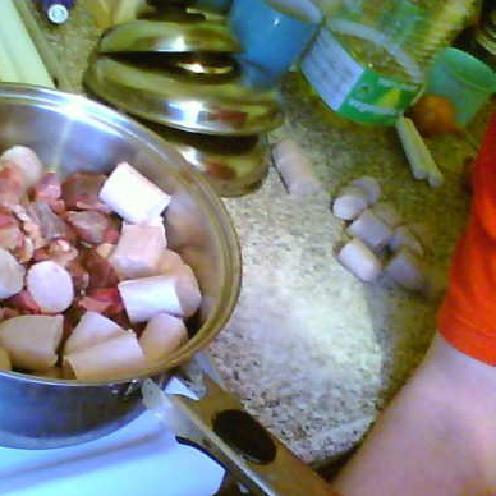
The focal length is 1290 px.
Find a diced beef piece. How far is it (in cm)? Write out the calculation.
Location: (85, 192)
Edge pixels: (64, 180), (110, 210)
Size in pixels = sqrt((110 - 64)^2 + (210 - 180)^2) = 55 px
Physical size: about 3.5 cm
Depth = focal length * physical size / size in pixels = 1290 * 3.5 / 55 = 82.1 cm
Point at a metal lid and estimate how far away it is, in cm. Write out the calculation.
Location: (183, 96)
Edge pixels: (83, 76), (280, 119)
Size in pixels = sqrt((280 - 83)^2 + (119 - 76)^2) = 202 px
Physical size: about 14.6 cm
Depth = focal length * physical size / size in pixels = 1290 * 14.6 / 202 = 93.2 cm
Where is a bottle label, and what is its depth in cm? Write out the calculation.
Location: (354, 83)
Edge pixels: (306, 55), (402, 113)
Size in pixels = sqrt((402 - 306)^2 + (113 - 55)^2) = 112 px
Physical size: about 8.9 cm
Depth = focal length * physical size / size in pixels = 1290 * 8.9 / 112 = 102.5 cm
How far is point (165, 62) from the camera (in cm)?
94.5
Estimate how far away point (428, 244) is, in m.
1.000
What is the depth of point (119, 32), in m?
0.953
